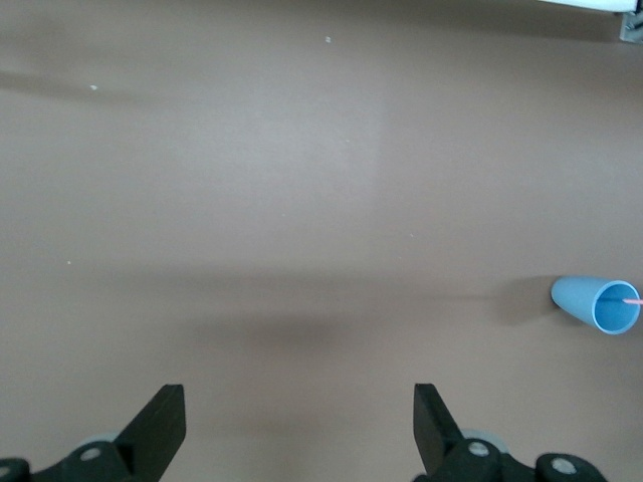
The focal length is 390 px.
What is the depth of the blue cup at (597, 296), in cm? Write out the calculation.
Physical size ≈ 6.9 cm
Edges: (585, 321), (606, 279)
Apparent size = √((606 − 585)² + (321 − 279)²) = 47 px
Distance from the camera = focal length × physical size / apparent size = 390 × 6.9 / 47 = 57.3 cm
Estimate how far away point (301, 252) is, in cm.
59.3
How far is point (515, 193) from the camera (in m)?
0.623
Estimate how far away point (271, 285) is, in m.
0.595
